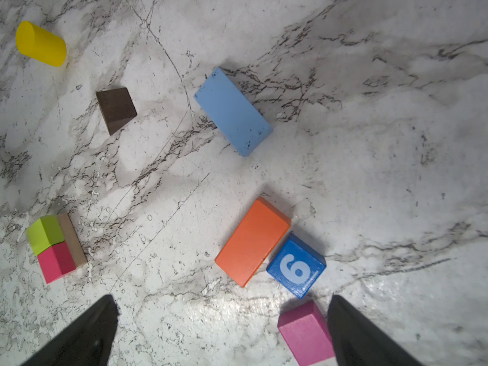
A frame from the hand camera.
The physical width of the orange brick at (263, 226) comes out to 3 cm.
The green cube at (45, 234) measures 3 cm across.
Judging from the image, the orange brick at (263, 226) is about 6 cm long.
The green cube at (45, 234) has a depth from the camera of 22 cm.
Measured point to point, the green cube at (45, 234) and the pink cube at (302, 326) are 25 cm apart.
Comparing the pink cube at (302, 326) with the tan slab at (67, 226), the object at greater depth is the tan slab.
